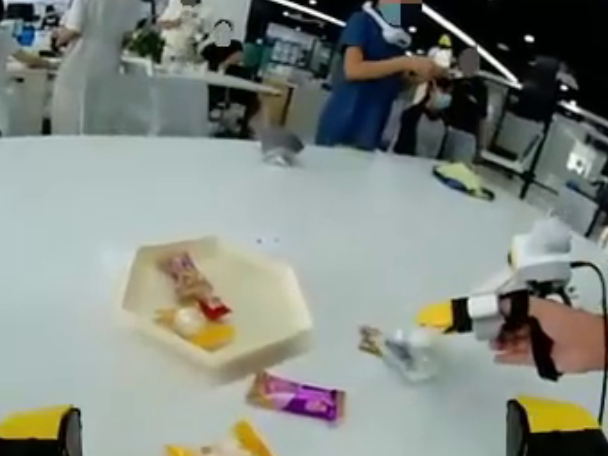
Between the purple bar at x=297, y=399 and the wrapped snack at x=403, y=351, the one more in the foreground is the purple bar.
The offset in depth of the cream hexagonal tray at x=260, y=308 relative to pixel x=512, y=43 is -4.52 m.
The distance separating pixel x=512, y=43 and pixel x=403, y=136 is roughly 4.53 m.
